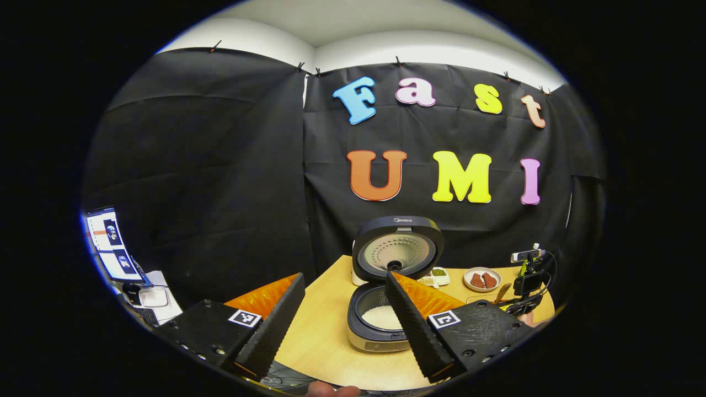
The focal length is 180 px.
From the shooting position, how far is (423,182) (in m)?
0.83

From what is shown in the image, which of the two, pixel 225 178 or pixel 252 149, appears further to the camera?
pixel 252 149

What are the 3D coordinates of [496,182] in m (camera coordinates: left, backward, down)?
(-0.748, -0.682, -0.106)

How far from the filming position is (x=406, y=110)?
2.622 feet

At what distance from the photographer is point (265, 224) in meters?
0.79

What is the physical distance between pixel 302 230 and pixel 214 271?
0.58 meters

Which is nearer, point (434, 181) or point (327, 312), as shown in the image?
point (327, 312)

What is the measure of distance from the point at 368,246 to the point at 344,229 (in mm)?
609

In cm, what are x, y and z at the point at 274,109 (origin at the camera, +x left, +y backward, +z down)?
(41.8, -75.8, -55.2)

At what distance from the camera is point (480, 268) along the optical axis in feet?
1.94

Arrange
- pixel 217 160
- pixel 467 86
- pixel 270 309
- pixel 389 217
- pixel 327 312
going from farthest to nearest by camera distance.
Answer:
1. pixel 467 86
2. pixel 217 160
3. pixel 327 312
4. pixel 389 217
5. pixel 270 309

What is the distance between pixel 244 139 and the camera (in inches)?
25.71

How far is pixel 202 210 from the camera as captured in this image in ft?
1.68

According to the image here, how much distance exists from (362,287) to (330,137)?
880 mm

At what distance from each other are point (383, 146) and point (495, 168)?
0.63 metres

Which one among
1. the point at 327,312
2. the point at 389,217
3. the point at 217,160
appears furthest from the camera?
the point at 217,160

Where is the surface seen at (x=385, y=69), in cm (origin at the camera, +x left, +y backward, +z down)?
(-20.0, -77.5, -90.4)

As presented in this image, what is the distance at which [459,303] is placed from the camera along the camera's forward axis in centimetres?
7.8

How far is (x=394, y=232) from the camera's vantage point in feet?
1.16

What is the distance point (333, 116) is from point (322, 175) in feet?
1.36

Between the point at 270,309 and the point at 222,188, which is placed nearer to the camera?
the point at 270,309

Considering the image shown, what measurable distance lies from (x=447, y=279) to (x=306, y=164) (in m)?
1.00

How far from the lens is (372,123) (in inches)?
34.52
